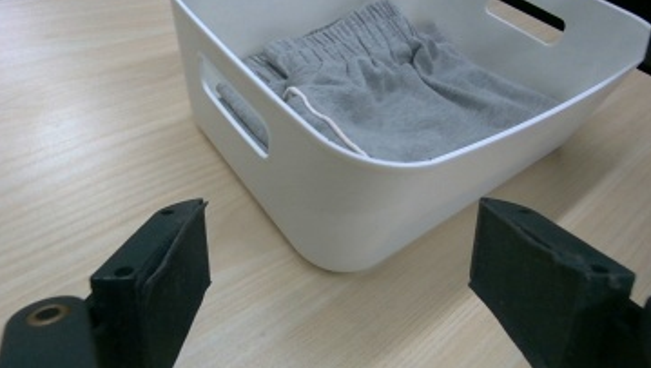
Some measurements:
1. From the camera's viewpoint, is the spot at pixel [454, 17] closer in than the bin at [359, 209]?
no
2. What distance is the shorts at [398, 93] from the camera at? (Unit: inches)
12.2
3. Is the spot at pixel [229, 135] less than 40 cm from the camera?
yes
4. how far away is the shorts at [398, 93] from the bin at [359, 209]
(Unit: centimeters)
17.3
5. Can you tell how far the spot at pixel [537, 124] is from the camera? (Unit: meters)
0.180
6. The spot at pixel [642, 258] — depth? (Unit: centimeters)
26.2
